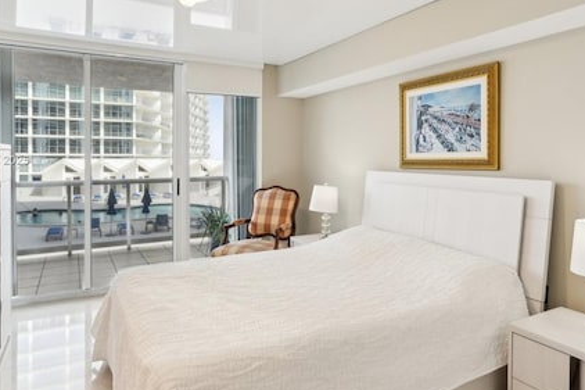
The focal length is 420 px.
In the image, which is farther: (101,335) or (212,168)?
(212,168)

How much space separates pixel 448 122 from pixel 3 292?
11.4 ft

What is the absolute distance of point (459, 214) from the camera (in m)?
3.04

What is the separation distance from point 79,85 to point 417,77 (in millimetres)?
3316

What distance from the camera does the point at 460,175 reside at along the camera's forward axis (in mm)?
3198

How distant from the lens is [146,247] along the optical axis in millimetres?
4810

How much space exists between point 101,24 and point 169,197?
1983 millimetres

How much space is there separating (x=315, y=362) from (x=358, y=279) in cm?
101

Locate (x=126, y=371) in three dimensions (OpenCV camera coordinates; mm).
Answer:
(-751, 791, 1997)

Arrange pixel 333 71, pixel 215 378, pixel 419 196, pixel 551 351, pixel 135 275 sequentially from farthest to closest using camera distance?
pixel 333 71
pixel 419 196
pixel 135 275
pixel 551 351
pixel 215 378

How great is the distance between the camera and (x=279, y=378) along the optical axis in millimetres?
1769

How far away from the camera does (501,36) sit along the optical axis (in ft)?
8.59

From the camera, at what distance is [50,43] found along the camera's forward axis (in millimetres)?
3884

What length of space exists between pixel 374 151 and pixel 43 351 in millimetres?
3203

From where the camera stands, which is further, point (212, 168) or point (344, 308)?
point (212, 168)

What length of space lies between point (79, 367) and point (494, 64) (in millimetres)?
3561

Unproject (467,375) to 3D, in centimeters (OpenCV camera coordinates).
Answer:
(90, 92, 225)

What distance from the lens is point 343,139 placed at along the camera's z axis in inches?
180

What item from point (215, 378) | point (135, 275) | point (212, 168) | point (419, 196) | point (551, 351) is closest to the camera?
point (215, 378)

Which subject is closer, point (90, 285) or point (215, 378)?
point (215, 378)

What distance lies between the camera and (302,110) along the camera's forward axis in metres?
5.33

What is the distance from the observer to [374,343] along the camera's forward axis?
6.62ft

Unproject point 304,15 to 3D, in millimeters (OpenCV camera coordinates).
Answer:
(96, -1434, 3269)
